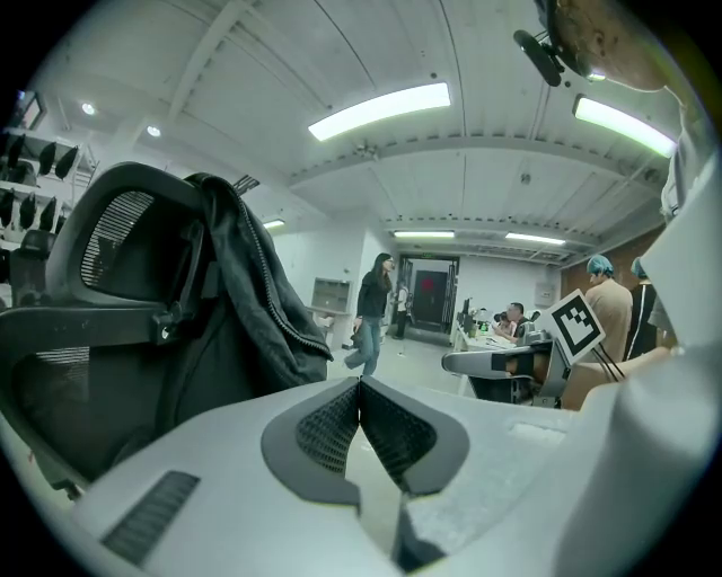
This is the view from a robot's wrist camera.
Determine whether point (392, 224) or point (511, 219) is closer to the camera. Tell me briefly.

Point (511, 219) is in front.

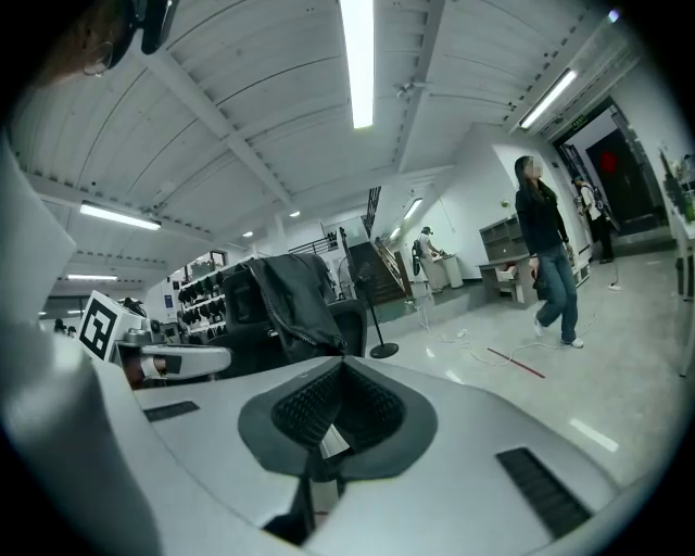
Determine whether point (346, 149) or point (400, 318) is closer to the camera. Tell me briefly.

Point (346, 149) is in front.

